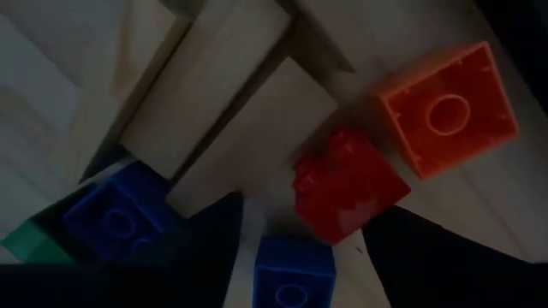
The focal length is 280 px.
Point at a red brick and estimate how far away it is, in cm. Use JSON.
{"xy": [347, 187], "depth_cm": 8.7}
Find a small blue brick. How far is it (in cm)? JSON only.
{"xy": [295, 273], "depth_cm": 10.7}
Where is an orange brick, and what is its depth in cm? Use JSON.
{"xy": [447, 109], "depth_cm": 8.6}
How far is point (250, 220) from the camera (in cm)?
12.8
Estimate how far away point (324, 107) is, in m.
0.096
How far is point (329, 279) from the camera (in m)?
0.106
